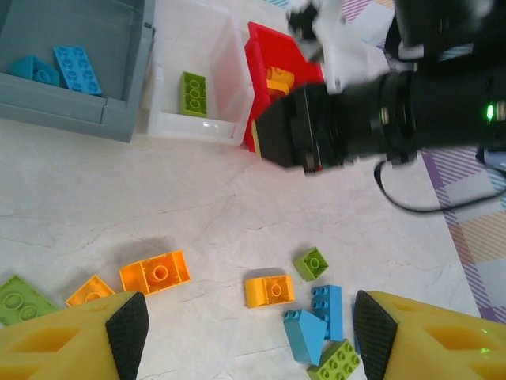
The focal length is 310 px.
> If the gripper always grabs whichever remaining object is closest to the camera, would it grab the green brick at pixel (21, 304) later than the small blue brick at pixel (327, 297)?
no
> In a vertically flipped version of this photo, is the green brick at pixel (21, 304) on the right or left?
left
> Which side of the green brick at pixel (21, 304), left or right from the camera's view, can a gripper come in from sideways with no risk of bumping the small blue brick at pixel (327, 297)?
left
